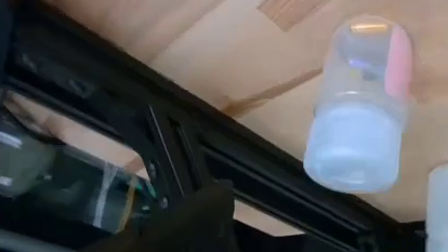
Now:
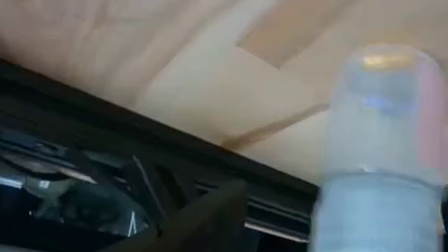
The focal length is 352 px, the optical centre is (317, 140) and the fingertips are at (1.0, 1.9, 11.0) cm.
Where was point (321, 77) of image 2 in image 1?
[318, 43]
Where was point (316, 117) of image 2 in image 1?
[308, 84]
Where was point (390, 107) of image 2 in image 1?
[368, 67]
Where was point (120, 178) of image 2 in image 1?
[137, 126]
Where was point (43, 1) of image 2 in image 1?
out of view
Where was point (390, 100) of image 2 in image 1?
[369, 60]
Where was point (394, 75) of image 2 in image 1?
[374, 38]
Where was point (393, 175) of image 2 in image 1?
[371, 103]
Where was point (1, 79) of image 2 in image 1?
[52, 23]
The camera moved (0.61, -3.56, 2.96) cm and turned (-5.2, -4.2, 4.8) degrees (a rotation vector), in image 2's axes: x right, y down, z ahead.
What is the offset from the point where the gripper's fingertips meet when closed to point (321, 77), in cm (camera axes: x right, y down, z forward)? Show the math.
In image 1: (318, 43)
Lens distortion: small
Without the rotation = (318, 43) rotated by (5.2, 4.2, -4.8) degrees = (334, 7)
Shift in y = 7 - 77 = -70 px
Pixels from centre = 7 - 140 = -133 px
Depth = (focal length * move down - pixels from centre * move ahead) / shift = (352 * (-3.56) - (-133) * 2.96) / (-70) = (-1253.12 - (-393.68)) / (-70) = -859.44 / (-70) = 12.3 cm
Right of the camera = (x - centre x) * depth / focal length = (321 - 317) * 12.3 / 352 = 0.1 cm
Down from the camera = (y - centre y) * depth / focal length = (77 - 140) * 12.3 / 352 = -2.2 cm
From the fingertips = (right, down, depth) - fingertips = (0.1, -2.2, 12.3) - (1.0, 1.9, 11.0) = (-0.9, -4.1, 1.3) cm
Is that point where the fingertips would close? no
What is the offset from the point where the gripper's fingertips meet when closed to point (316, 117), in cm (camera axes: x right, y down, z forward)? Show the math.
In image 1: (308, 84)
Lens distortion: small
Without the rotation = (308, 84) rotated by (5.2, 4.2, -4.8) degrees = (328, 51)
Shift in y = 51 - 117 = -66 px
Pixels from centre = 51 - 140 = -89 px
Depth = (focal length * move down - pixels from centre * move ahead) / shift = (352 * (-3.56) - (-89) * 2.96) / (-66) = (-1253.12 - (-263.44)) / (-66) = -989.68 / (-66) = 15.0 cm
Right of the camera = (x - centre x) * depth / focal length = (316 - 317) * 15.0 / 352 = 0.0 cm
Down from the camera = (y - centre y) * depth / focal length = (117 - 140) * 15.0 / 352 = -1.0 cm
From the fingertips = (right, down, depth) - fingertips = (0.0, -1.0, 15.0) - (1.0, 1.9, 11.0) = (-1.0, -2.9, 4.0) cm
Is that point where the fingertips would close? no
